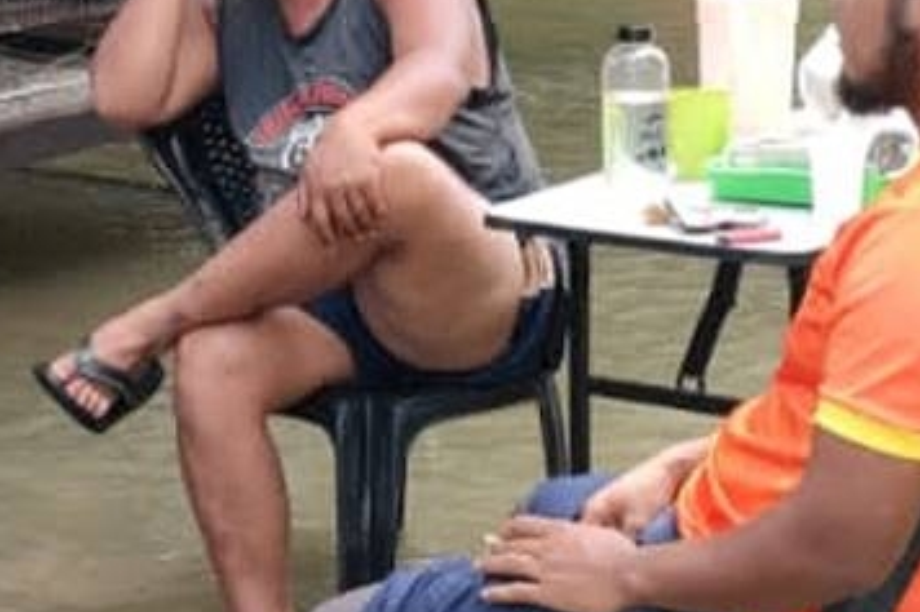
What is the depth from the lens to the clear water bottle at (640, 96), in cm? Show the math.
Edge pixels: (634, 25), (634, 187)
Actual span across the line of sight ≈ 25.5 cm
Span in pixels = 187 − 25 = 162 px
Focal length ≈ 2700 px
Depth = focal length × actual span ÷ span in pixels = 2700 × 25.5 ÷ 162 = 425.0 cm
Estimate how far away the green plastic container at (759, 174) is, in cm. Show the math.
Edge pixels: (708, 171), (811, 181)
Actual span across the line of sight ≈ 15.4 cm
Span in pixels = √((811 − 708)² + (181 − 171)²) = 103 px
Depth = focal length × actual span ÷ span in pixels = 2700 × 15.4 ÷ 103 = 403.7 cm
